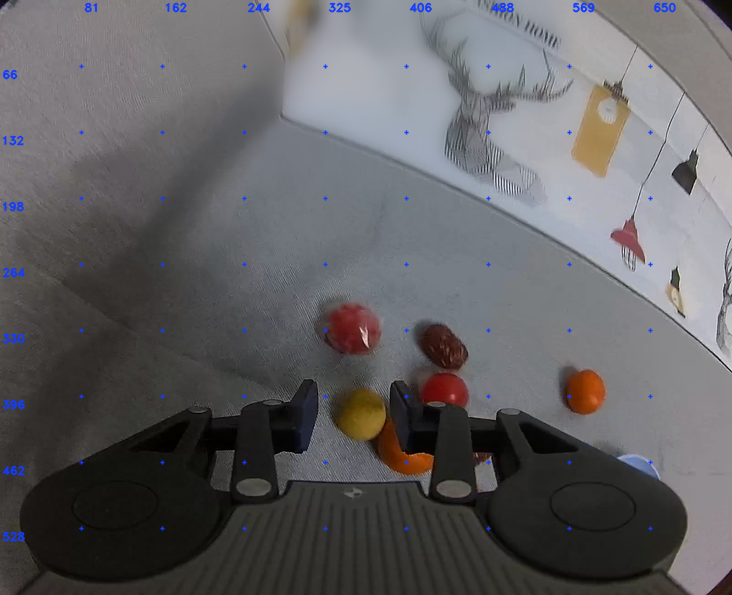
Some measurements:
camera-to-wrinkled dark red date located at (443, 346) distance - 8in
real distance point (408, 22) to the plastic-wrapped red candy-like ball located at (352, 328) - 13in
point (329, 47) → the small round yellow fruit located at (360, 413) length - 13in
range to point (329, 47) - 11in
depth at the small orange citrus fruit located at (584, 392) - 9in
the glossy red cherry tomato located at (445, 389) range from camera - 7in
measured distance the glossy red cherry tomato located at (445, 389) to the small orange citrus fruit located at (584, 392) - 5in
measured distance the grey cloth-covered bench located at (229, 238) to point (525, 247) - 10in
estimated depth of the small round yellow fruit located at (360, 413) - 7in
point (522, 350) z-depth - 9in
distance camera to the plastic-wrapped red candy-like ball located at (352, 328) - 7in
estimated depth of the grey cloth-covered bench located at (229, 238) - 8in
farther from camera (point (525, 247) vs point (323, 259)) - Point (525, 247)
